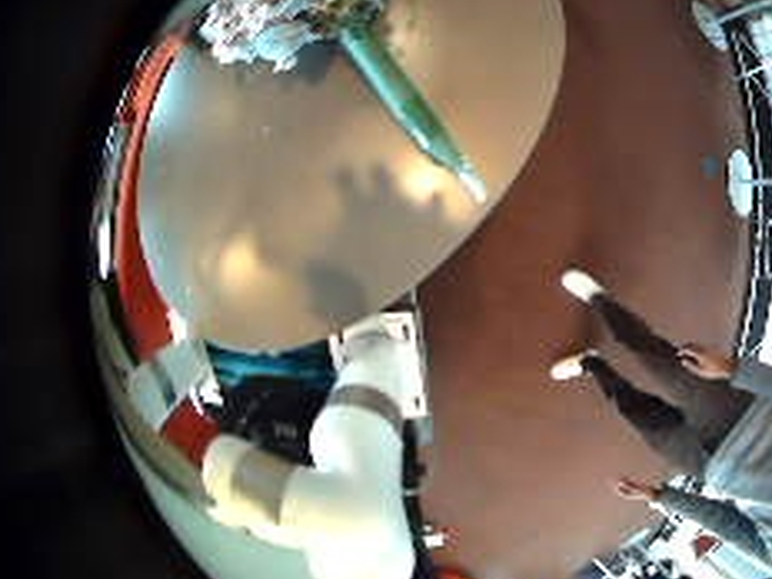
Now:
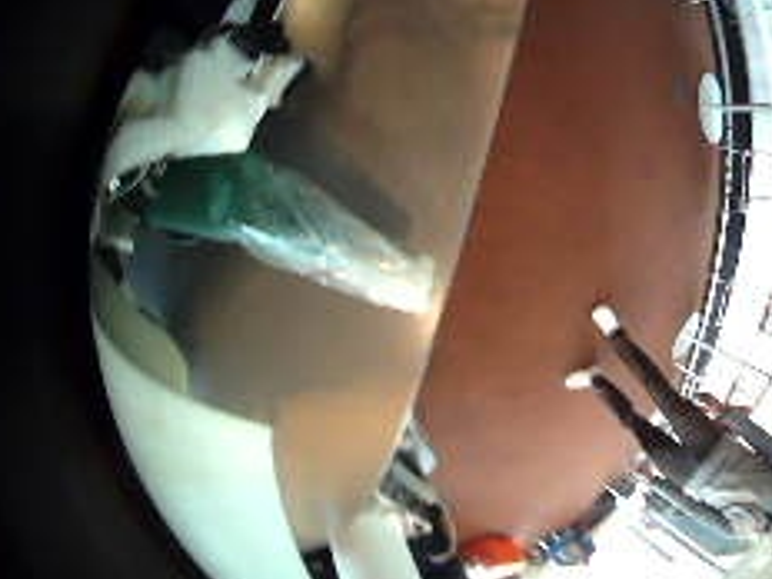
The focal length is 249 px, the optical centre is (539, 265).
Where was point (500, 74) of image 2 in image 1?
[543, 118]
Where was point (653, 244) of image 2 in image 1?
[676, 302]
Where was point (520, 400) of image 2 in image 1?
[525, 425]
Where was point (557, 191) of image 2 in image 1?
[590, 235]
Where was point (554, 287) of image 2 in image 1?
[576, 319]
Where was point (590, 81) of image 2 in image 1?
[627, 151]
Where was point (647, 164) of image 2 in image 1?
[674, 227]
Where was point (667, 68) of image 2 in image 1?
[698, 144]
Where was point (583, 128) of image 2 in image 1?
[618, 188]
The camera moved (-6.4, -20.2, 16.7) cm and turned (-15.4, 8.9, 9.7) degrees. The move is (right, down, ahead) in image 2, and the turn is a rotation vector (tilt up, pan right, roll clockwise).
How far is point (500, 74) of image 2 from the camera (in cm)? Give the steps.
Match in image 1: (543, 118)
Lens distortion: too large to triangulate
Depth: about 7.2 cm
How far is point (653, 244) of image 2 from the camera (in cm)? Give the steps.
Match in image 1: (676, 302)
Lens distortion: too large to triangulate
Depth: about 160.6 cm
